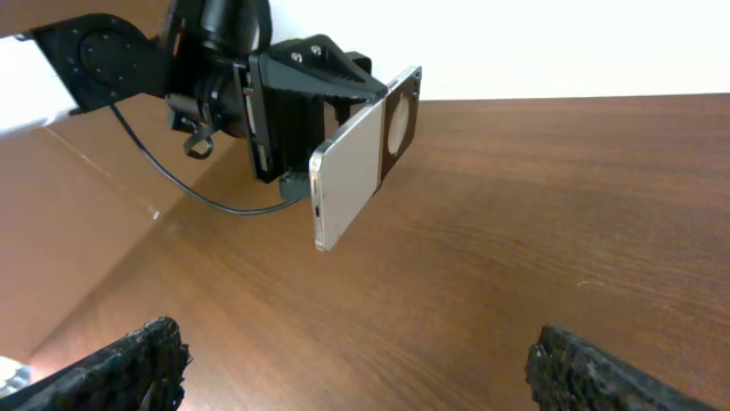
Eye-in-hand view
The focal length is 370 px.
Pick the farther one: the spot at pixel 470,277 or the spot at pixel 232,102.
The spot at pixel 470,277
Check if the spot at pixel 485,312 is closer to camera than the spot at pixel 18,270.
Yes
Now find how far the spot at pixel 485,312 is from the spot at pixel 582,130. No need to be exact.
250 mm
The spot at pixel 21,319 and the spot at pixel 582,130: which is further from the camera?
The spot at pixel 21,319
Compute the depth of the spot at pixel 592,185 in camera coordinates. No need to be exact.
378 mm
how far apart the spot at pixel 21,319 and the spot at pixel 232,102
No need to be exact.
834 mm
